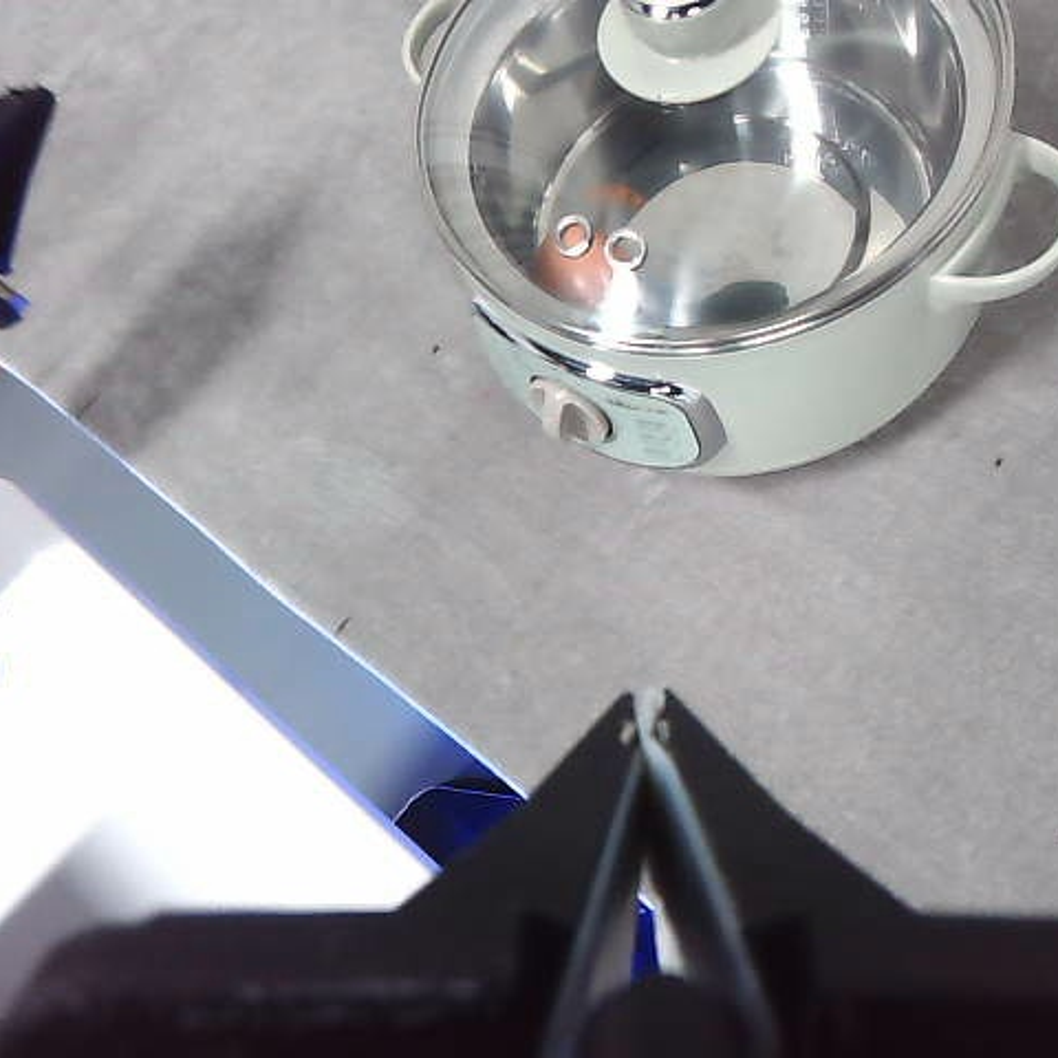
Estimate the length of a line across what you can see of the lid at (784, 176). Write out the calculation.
True span ~ 22.5 cm
Opposite edges: (426, 176), (986, 176)
Apparent span = 986 - 426 = 560 px
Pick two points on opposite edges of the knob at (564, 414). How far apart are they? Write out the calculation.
True span ~ 3.8 cm
Opposite edges: (529, 397), (606, 435)
Apparent span = sqrt((606 - 529)**2 + (435 - 397)**2) = 86 px
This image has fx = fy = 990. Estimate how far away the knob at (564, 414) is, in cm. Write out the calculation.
Depth = focal length * true span / apparent span = 990 * 3.8 / 86 = 43.7 cm
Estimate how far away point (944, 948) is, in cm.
5.6
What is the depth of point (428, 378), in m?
0.540
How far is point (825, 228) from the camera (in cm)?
50.1
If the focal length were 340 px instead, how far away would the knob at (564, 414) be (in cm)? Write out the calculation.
Depth = focal length * true span / apparent span = 340 * 3.8 / 86 = 15.0 cm
